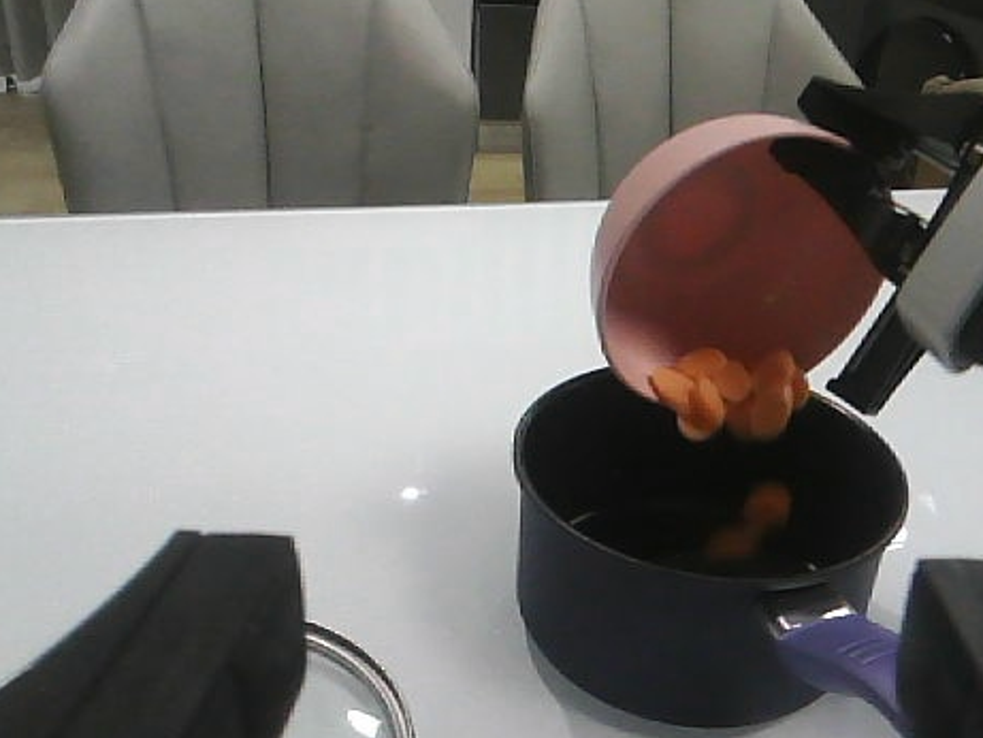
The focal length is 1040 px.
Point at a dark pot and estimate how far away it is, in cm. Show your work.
Position in the image: (666, 632)
Endpoints: (520, 531), (873, 577)
Apparent size = √((873 - 520)² + (577 - 531)²) = 356 px
Real size ≈ 14.3 cm
Distance = focal length × real size / apparent size = 1040 × 14.3 / 356 = 41.8 cm
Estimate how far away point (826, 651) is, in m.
0.359
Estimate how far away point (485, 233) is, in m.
0.888
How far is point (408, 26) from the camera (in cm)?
126.9
